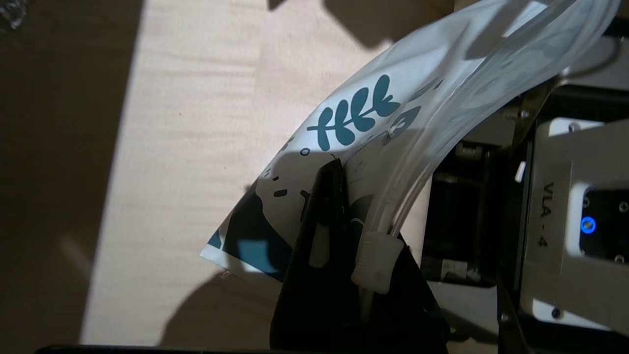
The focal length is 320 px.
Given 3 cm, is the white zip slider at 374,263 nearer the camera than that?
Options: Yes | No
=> No
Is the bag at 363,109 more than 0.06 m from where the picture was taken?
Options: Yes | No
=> Yes
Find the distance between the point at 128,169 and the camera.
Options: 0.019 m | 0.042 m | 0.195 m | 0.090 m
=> 0.195 m
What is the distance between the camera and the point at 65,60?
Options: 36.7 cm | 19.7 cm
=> 19.7 cm
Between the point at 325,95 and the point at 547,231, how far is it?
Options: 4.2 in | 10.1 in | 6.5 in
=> 10.1 in
